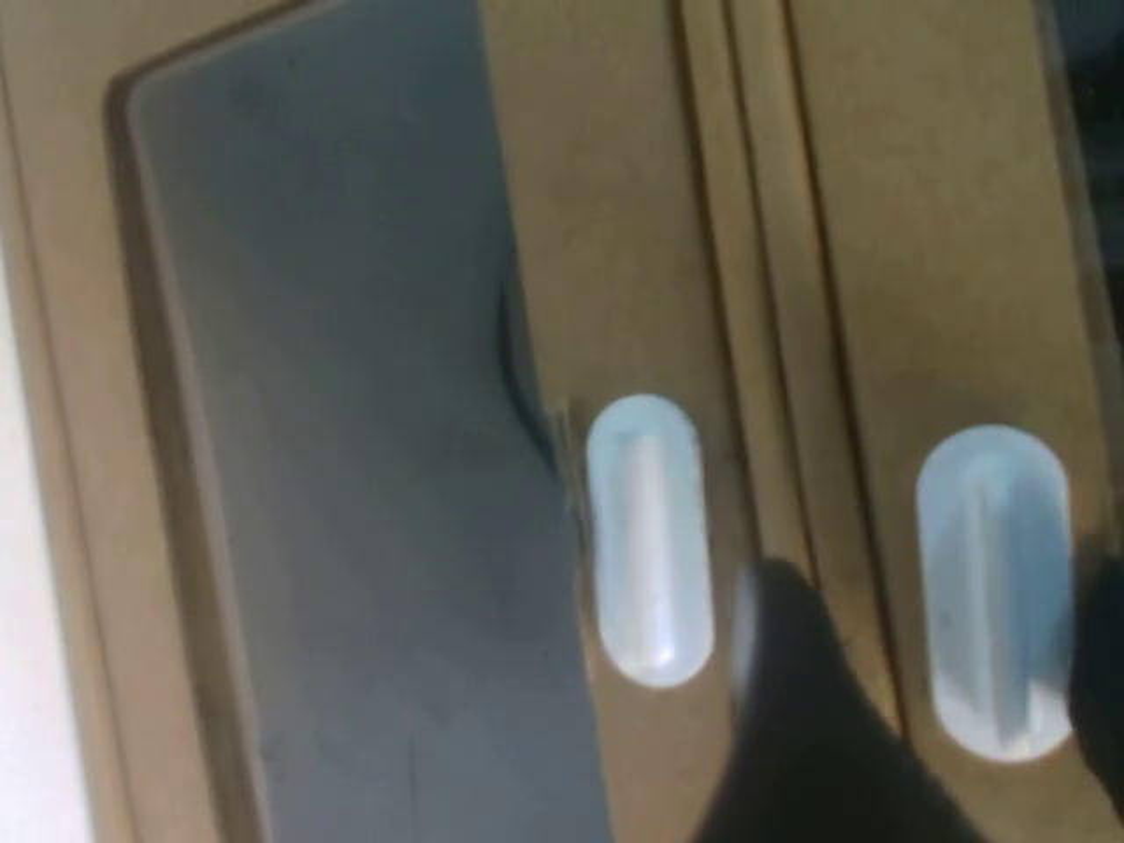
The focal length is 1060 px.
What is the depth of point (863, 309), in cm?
11.6
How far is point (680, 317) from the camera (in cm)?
12.5
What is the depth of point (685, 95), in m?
0.122
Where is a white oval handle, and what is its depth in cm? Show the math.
Location: (993, 589)
Edge pixels: (987, 425), (1011, 761)
Span in the image = √((1011 − 987)² + (761 − 425)²) = 337 px
Physical span ≈ 3.5 cm
Depth = focal length × physical span / span in the image = 1060 × 3.5 / 337 = 11.0 cm
